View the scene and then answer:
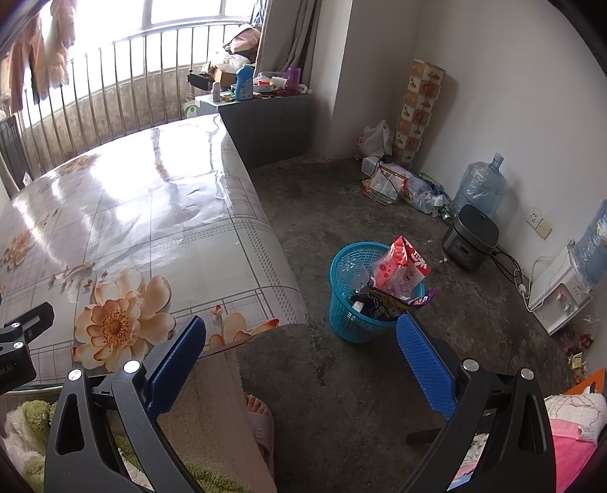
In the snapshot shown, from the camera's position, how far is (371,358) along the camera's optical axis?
63.3 centimetres

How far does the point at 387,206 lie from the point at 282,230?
578mm

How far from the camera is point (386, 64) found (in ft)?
3.484

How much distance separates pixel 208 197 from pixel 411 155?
4.879 feet

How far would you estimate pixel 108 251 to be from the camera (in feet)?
0.670

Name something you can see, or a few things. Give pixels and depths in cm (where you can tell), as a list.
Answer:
- dark purple wrapper (383, 303)
- red-and-white bag (404, 266): 55.7 cm
- blue plastic basket (346, 316): 54.2 cm
- white dispenser (560, 293)
- rice cooker (469, 238): 81.1 cm
- grey cabinet (263, 120): 108.2 cm

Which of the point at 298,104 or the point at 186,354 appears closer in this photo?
the point at 186,354

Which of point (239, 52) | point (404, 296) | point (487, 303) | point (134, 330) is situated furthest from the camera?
point (239, 52)

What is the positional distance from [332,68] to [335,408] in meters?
1.528

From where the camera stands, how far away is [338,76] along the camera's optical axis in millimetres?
1046

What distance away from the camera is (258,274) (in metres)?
0.214

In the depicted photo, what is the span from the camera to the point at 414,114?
3.752 feet

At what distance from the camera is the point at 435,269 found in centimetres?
90.0

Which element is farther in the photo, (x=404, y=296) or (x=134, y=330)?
(x=404, y=296)

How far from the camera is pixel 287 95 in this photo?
108.1cm

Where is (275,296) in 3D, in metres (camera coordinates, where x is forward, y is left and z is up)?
(0.202, 0.024, -0.044)

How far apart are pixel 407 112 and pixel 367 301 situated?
1.229 metres

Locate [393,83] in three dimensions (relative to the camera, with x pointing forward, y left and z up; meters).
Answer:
(1.183, -0.585, 1.054)
